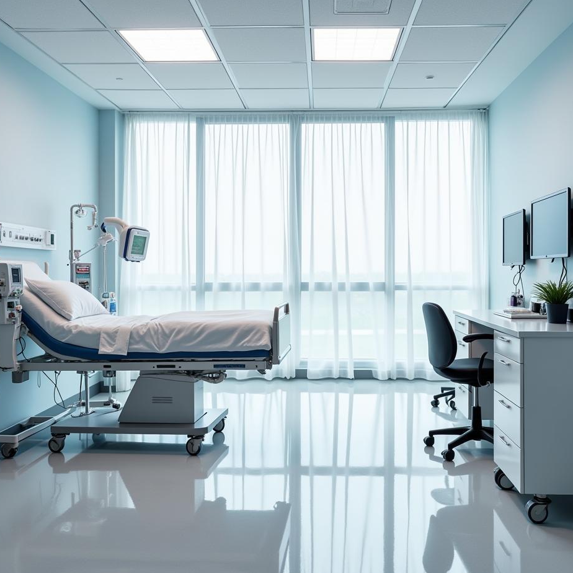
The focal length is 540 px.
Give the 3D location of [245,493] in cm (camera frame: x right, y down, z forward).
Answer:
(-22, 113, 294)

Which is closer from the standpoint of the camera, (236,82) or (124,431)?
(124,431)

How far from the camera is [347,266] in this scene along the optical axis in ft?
18.7

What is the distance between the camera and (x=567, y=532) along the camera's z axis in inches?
98.3

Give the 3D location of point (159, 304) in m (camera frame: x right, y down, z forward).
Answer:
(-1.35, 0.19, 5.73)

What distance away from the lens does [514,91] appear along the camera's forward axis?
15.6 feet

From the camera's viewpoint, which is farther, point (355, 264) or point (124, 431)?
point (355, 264)

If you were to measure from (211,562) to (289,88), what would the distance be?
404cm

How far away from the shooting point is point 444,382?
18.5 feet

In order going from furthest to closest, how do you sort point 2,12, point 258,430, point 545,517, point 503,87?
point 503,87 > point 258,430 > point 2,12 > point 545,517

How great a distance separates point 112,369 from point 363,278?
3.02 meters

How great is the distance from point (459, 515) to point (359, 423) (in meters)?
1.60

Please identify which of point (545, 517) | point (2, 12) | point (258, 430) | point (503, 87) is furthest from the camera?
point (503, 87)

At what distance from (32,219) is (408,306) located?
3.63m

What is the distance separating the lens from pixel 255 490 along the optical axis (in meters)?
2.97

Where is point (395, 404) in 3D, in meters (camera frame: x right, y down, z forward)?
(0.96, 1.05, 4.81)

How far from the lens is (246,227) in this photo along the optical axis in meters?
5.74

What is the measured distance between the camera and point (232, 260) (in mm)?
5747

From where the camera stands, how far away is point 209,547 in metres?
2.34

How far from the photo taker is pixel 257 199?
5745 millimetres

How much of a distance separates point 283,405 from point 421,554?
2.60 metres

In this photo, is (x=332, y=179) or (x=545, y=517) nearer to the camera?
(x=545, y=517)

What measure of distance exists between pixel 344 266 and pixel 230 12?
288 centimetres
